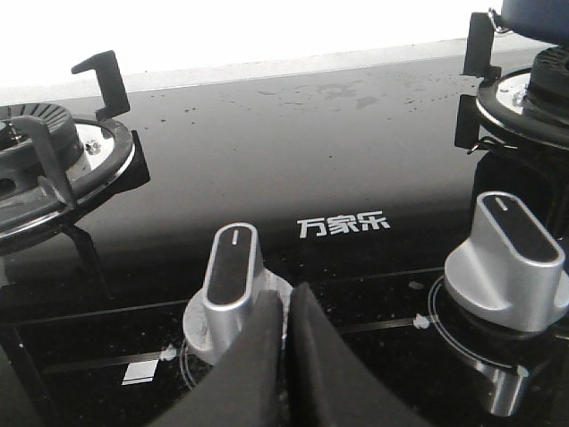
Depth estimate for point [79, 137], please. Answer in mm.
319

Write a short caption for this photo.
Front controls of a gas stove

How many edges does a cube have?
12 edges

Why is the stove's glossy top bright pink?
It isn't pink; it's black.

For this image, determine the depth of point [456, 366]. Answer in mm.
158

Can you see whether point [541, 106] or point [221, 324] is farther from the camera?
point [541, 106]

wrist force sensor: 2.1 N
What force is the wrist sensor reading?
The wrist sensor is reading 2.1 N.

Find the depth of the silver knob @ [229, 291]. Answer in mm.
139

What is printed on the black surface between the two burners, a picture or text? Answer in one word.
Text

